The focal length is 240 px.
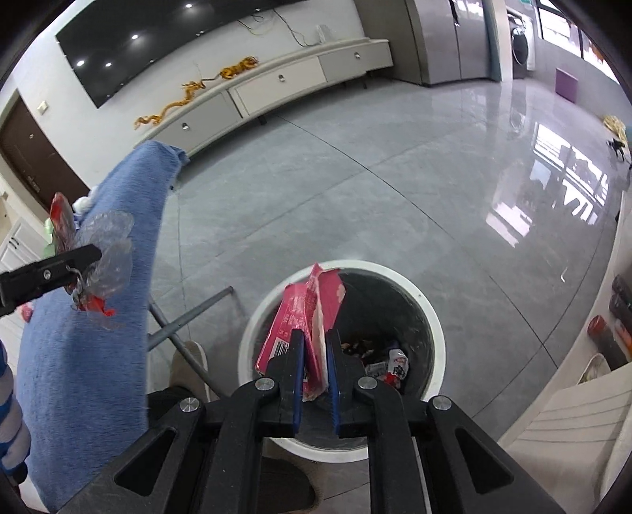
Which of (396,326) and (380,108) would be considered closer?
(396,326)

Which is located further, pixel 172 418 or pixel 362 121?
pixel 362 121

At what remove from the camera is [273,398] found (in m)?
0.07

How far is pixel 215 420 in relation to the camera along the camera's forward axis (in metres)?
0.06

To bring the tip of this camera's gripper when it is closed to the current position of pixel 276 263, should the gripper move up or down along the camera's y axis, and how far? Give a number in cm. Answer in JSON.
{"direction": "up", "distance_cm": 7.0}

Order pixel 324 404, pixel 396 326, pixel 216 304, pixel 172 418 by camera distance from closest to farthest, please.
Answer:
pixel 172 418, pixel 396 326, pixel 324 404, pixel 216 304

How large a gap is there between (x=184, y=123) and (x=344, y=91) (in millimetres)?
1135

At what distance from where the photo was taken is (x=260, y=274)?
0.71 metres

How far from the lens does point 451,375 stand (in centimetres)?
41.7

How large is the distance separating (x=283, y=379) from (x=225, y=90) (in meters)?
1.53

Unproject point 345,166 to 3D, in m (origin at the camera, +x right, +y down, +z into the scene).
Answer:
(0.131, -0.423, 0.870)

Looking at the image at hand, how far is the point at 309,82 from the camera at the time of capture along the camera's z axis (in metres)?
1.19

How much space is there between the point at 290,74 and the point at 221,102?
0.45 metres

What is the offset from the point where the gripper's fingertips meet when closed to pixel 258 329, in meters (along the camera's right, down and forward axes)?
(-0.071, 0.035, 0.183)

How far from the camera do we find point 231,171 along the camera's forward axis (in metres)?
1.14

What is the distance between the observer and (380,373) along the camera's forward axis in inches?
14.55

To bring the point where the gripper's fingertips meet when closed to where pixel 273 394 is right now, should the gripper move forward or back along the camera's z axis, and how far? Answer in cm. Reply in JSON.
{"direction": "back", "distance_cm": 5.5}

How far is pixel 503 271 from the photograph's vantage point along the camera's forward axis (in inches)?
19.04

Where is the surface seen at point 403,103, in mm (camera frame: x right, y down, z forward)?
(538, -1008, 1091)

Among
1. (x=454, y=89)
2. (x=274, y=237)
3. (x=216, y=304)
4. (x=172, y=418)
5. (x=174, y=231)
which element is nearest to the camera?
(x=172, y=418)

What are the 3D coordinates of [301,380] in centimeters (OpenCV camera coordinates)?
(-0.4, 3.9, 8.4)

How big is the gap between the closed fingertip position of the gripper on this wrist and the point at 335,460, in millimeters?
166

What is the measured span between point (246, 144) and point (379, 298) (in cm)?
135.2

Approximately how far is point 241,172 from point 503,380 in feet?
4.23

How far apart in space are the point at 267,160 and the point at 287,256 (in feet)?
2.09

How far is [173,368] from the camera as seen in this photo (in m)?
0.54

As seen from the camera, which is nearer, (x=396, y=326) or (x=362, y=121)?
(x=396, y=326)
